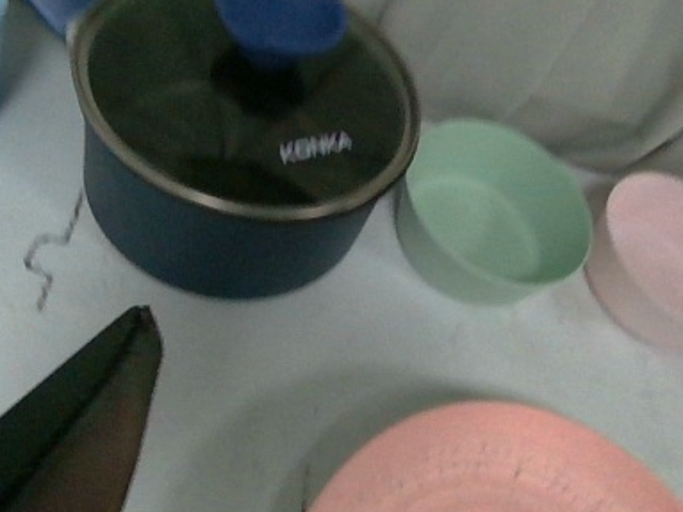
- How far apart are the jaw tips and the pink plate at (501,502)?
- 27.7 centimetres, roughly.
